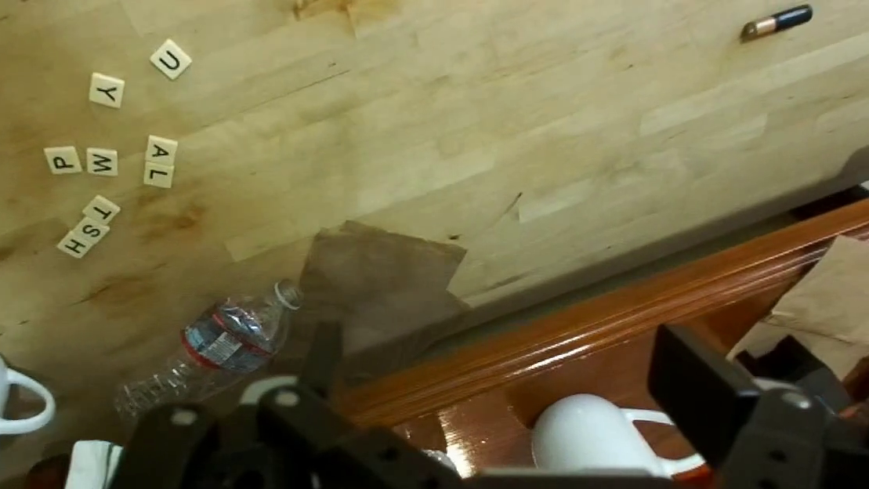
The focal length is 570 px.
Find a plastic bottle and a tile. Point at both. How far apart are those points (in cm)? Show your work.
Plastic bottle: pixel (233, 339), depth ≈ 48.3 cm
Tile: pixel (171, 59), depth ≈ 36.9 cm
Difference across the image ≈ 19.1 cm
Depth difference = 48.3 - 36.9 = 11.4 cm
Straight-line distance = √(difference across the image² + depth difference²) = √(19.1² + 11.4²) = 22.2 cm
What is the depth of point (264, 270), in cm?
50.0
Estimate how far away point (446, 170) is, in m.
0.48
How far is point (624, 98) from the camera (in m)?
0.48
